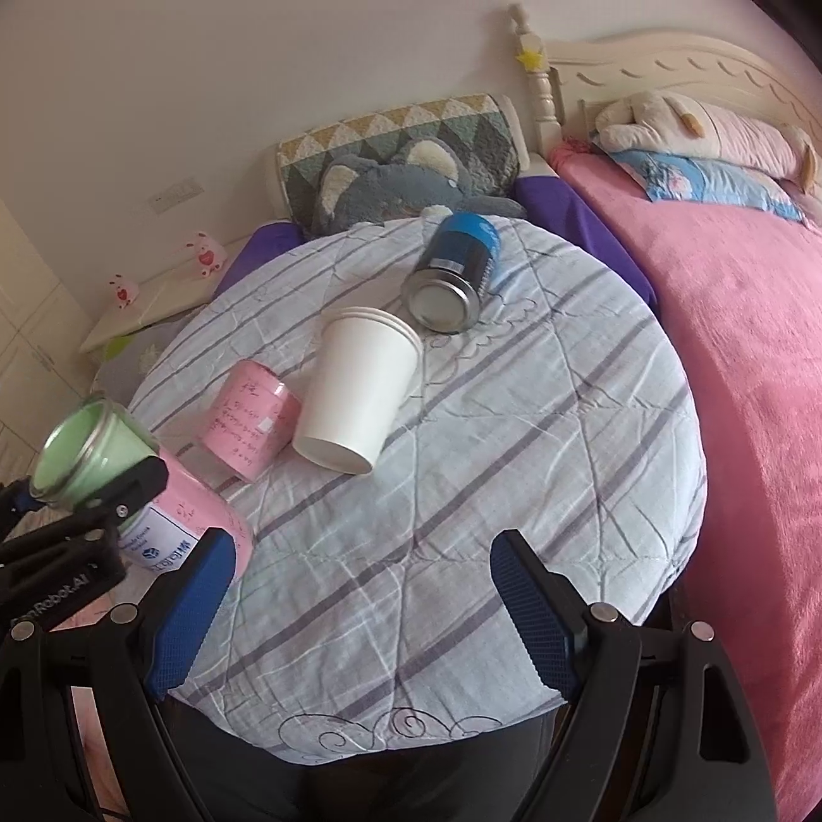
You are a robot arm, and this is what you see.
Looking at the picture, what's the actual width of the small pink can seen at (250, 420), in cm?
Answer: 6.0 centimeters
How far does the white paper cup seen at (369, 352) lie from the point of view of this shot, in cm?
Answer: 23.7 centimeters
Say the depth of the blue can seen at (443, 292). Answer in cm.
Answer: 27.3 centimeters
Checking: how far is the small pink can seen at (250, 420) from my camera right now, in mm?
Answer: 252 millimeters
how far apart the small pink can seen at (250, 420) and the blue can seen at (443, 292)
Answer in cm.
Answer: 16.7 centimeters
